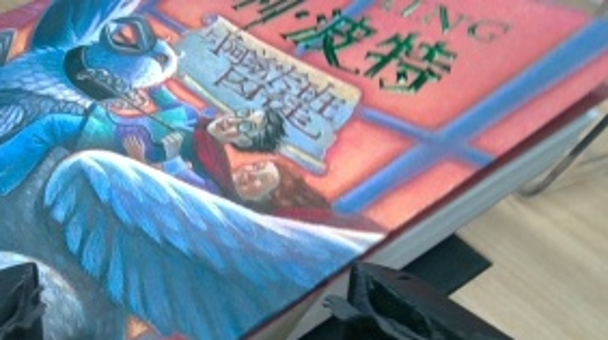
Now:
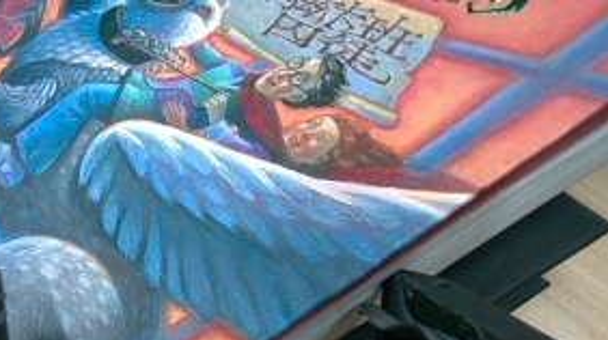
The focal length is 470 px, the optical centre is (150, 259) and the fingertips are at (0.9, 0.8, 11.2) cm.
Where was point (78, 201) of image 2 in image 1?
[43, 221]
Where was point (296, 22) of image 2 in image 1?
[243, 77]
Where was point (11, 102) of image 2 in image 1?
out of view
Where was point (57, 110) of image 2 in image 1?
[23, 136]
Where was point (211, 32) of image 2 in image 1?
[168, 77]
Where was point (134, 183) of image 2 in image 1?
[97, 208]
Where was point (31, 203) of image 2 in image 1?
out of view
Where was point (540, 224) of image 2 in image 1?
[436, 260]
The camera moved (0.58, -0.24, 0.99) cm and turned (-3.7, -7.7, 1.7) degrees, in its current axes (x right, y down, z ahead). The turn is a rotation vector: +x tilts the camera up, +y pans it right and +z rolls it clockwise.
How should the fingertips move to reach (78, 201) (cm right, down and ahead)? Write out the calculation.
In image 1: (43, 221)
Lens distortion: small
With the camera's turn undone = (43, 221) rotated by (3.7, 7.7, -1.7) degrees = (106, 194)
Shift in x = 106 − 78 = 28 px
Pixels from centre = 106 − 150 = -44 px
Depth = (focal length × move right − pixels from centre × move ahead) / shift = (470 × 0.58 − (-44) × 0.99) / 28 = (272.6 − (-43.56)) / 28 = 316.16 / 28 = 11.3 cm
Right of the camera = (x − centre x) × depth / focal length = (78 − 150) × 11.3 / 470 = -1.7 cm
Down from the camera = (y − centre y) × depth / focal length = (201 − 259) × 11.3 / 470 = -1.4 cm
From the fingertips = (right, down, depth) − fingertips = (-1.7, -1.4, 11.3) − (0.9, 0.8, 11.2) = (-2.6, -2.2, 0.1) cm
Between the fingers? no
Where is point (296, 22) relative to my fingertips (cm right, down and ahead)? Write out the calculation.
In image 1: (243, 77)
Lens distortion: small, but the point shifts too little to triangulate reliably
Depth by eye ≈ 13.2 cm
Right of the camera = (x − centre x) × depth / focal length = (296 − 150) × 13.2 / 470 = 4.1 cm
Down from the camera = (y − centre y) × depth / focal length = (22 − 259) × 13.2 / 470 = -6.7 cm
From the fingertips = (right, down, depth) − fingertips = (4.1, -6.7, 13.2) − (0.9, 0.8, 11.2) = (3.2, -7.5, 2.0) cm
Between the fingers? no
